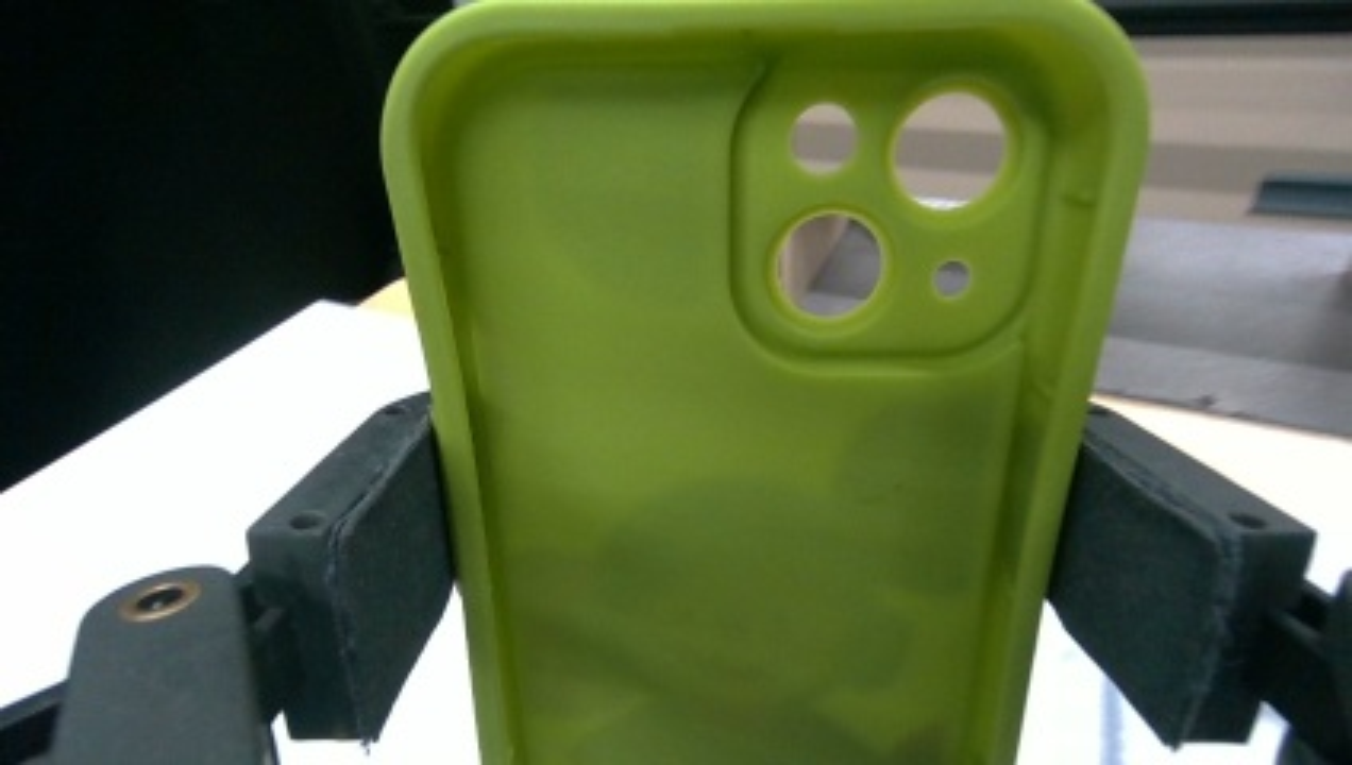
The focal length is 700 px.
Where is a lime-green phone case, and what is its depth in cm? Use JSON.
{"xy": [757, 479], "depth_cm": 8.2}
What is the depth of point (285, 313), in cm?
141.0
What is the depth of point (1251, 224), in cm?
113.8
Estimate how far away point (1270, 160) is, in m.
1.073
